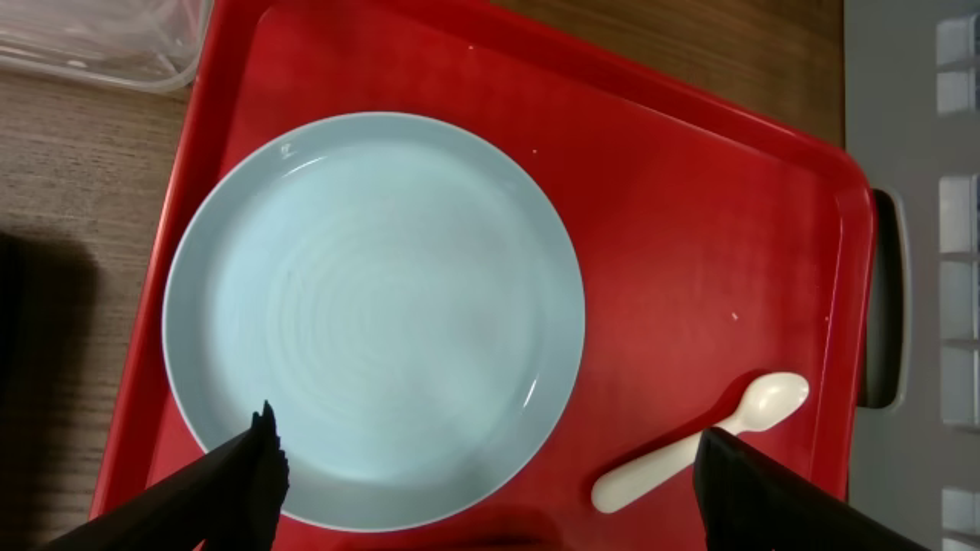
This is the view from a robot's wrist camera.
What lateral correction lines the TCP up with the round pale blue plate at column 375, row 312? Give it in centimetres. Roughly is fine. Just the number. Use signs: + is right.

-5

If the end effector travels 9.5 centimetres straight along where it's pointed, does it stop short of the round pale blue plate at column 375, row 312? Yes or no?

yes

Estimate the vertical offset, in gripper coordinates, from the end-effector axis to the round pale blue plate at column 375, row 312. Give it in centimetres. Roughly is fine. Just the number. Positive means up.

-5

